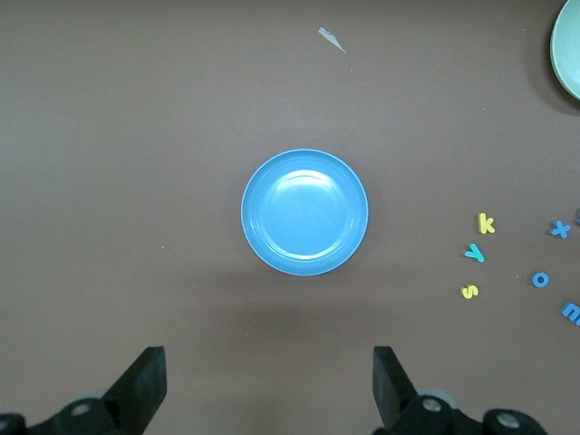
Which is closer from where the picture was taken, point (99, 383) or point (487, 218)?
point (487, 218)

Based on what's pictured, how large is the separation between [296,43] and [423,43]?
7.75 inches

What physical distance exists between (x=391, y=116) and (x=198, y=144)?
12.25 inches

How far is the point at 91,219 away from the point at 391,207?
0.495 metres

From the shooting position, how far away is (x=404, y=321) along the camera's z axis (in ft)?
1.904

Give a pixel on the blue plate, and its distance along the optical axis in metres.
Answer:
[305, 211], 0.564 metres

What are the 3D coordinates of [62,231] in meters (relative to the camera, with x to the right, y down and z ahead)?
(-0.384, 0.017, 0.582)

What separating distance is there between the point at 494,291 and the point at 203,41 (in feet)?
2.025

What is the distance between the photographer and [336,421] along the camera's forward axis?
59.8cm

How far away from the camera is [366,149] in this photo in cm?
55.7

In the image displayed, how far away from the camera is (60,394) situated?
23.89 inches

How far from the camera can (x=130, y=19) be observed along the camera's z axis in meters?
0.548

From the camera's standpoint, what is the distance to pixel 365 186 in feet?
1.845

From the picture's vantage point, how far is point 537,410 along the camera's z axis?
0.587 m

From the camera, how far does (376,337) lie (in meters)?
0.584

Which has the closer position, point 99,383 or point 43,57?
point 43,57

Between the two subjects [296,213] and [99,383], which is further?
[99,383]

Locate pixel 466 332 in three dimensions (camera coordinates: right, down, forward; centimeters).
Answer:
(28.8, 18.4, 57.9)
